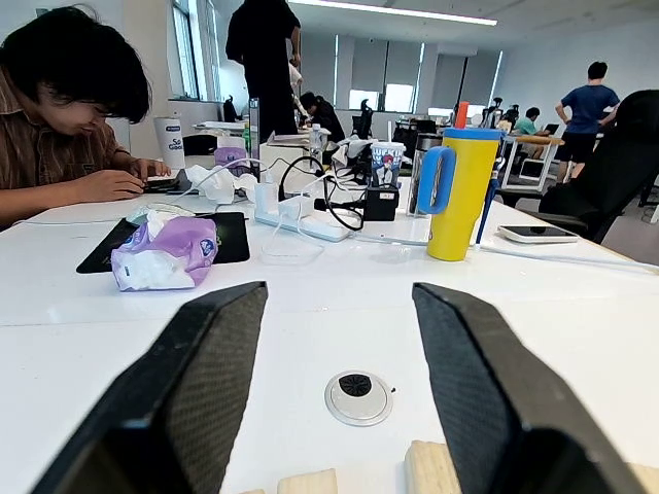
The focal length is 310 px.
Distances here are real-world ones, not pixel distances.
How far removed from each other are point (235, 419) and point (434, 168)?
0.46 m

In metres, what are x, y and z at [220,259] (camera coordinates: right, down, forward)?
(-0.186, -0.012, 0.506)

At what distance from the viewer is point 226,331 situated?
7.1cm

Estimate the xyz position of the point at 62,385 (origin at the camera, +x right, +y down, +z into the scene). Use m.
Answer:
(-0.235, 0.102, 0.266)

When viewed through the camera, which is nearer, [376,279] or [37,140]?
[376,279]

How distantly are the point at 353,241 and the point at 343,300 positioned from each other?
0.722ft

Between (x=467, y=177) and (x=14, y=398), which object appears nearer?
(x=14, y=398)

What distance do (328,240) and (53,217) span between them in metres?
0.56

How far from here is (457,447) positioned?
0.07 metres

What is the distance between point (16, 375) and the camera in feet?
0.89

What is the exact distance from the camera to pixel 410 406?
0.27 m

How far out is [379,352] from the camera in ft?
1.07

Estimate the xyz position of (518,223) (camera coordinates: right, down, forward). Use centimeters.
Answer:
(43.6, -10.4, 74.3)

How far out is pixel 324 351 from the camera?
32.3 cm

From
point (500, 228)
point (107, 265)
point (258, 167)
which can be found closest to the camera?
point (107, 265)

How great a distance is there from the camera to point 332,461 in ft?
0.72

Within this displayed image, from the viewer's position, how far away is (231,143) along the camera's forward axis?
1.16 meters

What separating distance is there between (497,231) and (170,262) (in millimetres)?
656

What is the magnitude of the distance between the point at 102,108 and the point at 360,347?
796 mm

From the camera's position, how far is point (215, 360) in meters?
0.07

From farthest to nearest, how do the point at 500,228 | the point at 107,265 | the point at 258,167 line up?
the point at 258,167, the point at 500,228, the point at 107,265

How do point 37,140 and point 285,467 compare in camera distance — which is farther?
point 37,140

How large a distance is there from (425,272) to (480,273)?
0.09 meters
